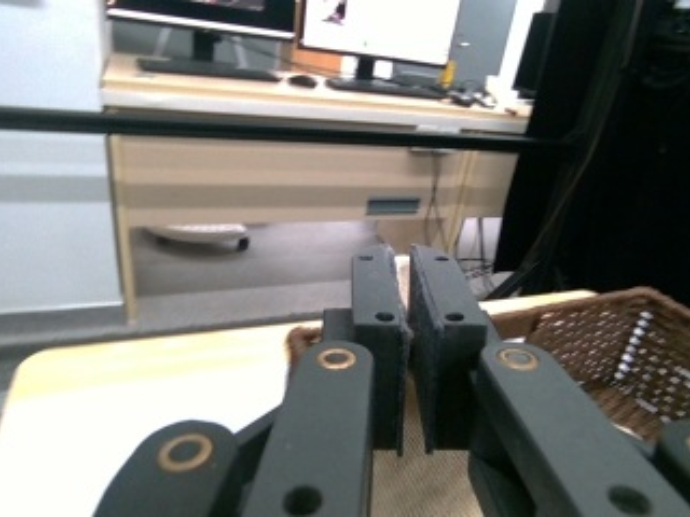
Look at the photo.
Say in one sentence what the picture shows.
A dark robotic gripper is held over a pale surface with a brown woven basket, with a desk holding computer monitors and keyboards in the background.
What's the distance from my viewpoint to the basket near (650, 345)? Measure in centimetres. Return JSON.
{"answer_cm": 46}
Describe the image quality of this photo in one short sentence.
The image is slightly soft and grainy, with overexposed bright areas.
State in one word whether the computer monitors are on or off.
On
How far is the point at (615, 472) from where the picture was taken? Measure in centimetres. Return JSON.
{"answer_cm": 5}
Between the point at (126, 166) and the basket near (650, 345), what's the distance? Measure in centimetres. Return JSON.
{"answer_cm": 133}
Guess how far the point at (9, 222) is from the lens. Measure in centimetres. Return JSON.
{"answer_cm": 128}
